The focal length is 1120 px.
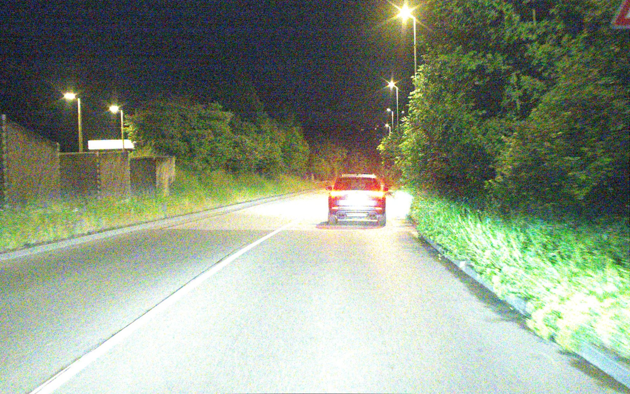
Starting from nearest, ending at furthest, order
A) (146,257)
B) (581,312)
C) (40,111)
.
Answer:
(581,312) < (146,257) < (40,111)

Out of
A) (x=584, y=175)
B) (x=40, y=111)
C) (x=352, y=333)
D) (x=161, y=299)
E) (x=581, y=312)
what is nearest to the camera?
(x=581, y=312)

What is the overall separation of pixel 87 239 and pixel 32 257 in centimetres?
431

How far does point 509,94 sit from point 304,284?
6.01m

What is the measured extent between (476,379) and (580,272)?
10.2 ft

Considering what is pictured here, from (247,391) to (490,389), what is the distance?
1.75 meters

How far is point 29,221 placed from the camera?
73.5 ft

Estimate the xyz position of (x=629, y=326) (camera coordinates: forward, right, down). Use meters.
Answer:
(8.69, 2.45, 1.03)

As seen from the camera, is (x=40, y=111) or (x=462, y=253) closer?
(x=462, y=253)

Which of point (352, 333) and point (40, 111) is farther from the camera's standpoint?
point (40, 111)

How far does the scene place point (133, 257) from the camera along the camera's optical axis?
67.6 feet

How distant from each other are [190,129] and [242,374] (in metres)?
42.8

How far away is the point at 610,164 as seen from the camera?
11.5m

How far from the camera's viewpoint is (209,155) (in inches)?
2027

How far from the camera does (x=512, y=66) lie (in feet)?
62.2

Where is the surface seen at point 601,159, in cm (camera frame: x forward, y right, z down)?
(1122, 288, -34)

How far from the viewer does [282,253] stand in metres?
21.9

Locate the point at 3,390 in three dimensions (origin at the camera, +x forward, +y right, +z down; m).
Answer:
(7.97, -2.19, 1.39)

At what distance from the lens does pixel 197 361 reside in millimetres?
9299

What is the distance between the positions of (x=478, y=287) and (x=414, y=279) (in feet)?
4.77

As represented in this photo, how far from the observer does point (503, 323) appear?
11.7 metres

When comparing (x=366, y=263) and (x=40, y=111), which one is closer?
(x=366, y=263)

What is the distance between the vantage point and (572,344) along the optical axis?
9403 millimetres
